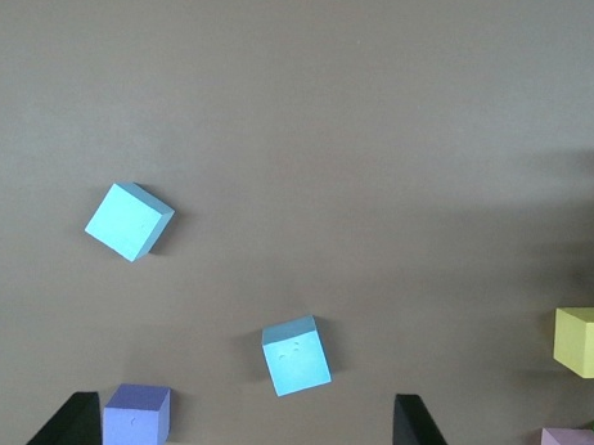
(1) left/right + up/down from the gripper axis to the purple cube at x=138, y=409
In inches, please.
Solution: left: 5.6; down: 6.3
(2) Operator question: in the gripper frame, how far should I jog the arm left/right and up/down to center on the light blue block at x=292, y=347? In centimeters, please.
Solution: right: 2.5; down: 8.9
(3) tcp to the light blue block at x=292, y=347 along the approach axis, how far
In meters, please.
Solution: 0.357
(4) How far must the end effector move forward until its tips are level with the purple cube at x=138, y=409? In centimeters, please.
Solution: 36.4
